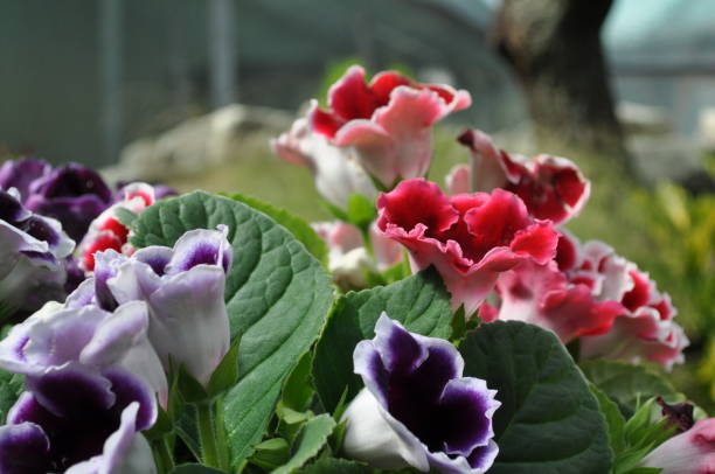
Prompt: Going by depth from the camera, is the green leaf at (254, 301) the nearer one relative to the purple and white flower at (173, 295)?
1: Yes 2: No
Response: 2: No

Prompt: The pink flower at (464, 235) is how far from the camera?
1: 100.7 centimetres 2: 169.7 centimetres 3: 59.7 centimetres
Response: 3: 59.7 centimetres

Prompt: depth from camera for pixel (560, 203)
1: 68.9 centimetres 2: 39.0 centimetres
Response: 1: 68.9 centimetres

Prompt: Can you tell if pixel (557, 364) is more than 40 centimetres away from the camera?
1: No 2: Yes
Response: 2: Yes

Prompt: Please determine how far apart the pink flower at (464, 235) and the purple and white flower at (173, 295) are.
1: 8.2 centimetres 2: 15.0 centimetres
Response: 2: 15.0 centimetres

